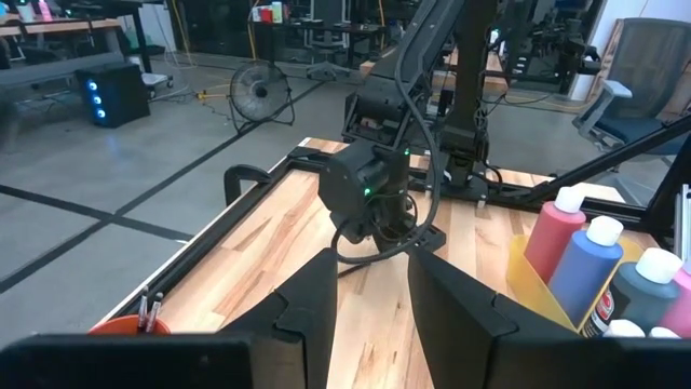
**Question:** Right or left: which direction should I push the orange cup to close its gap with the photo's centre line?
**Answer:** Right.

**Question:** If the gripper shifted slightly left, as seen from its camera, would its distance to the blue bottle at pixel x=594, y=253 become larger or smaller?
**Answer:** Larger.

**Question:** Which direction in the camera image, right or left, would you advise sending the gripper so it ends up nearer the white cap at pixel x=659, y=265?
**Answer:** Right.

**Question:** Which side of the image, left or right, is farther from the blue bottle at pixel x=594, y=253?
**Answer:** Left.

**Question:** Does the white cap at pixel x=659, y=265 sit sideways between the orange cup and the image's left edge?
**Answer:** No.

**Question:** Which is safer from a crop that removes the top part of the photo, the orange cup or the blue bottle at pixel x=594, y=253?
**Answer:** The orange cup.

